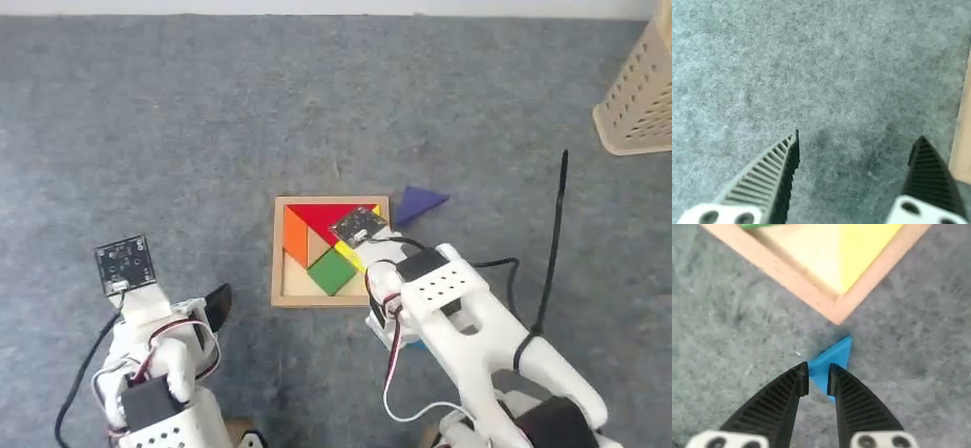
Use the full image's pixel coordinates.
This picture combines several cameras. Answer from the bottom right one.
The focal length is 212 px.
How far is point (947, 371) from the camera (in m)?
0.13
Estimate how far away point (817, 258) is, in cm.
10.1
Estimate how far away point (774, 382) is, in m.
0.10
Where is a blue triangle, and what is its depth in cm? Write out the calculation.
Location: (836, 354)
Edges: (814, 382), (851, 335)
Apparent size = √((851 - 814)² + (382 - 335)²) = 60 px
Real size ≈ 3.5 cm
Depth = focal length · real size / apparent size = 212 · 3.5 / 60 = 12.4 cm
